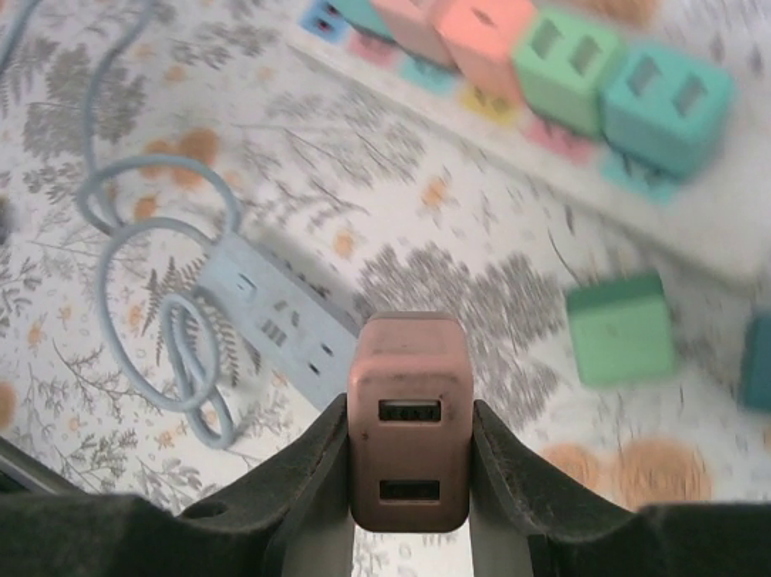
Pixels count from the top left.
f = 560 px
<question>If the teal plug at column 666, row 103 were pushed toward the right edge of the photo, would it get horizontally farther from the pink USB plug at column 410, row 408?</question>
<answer>Yes.</answer>
<question>Which direction should the pink USB plug at column 410, row 408 be nudged, right or left, to bring it sideways toward the teal plug at column 666, row 103 in the picture?</question>
<answer>Right.</answer>
<question>Cutting away the image from the top down, is the pink USB plug at column 410, row 408 gone before the teal plug at column 666, row 103?</question>
<answer>No.</answer>
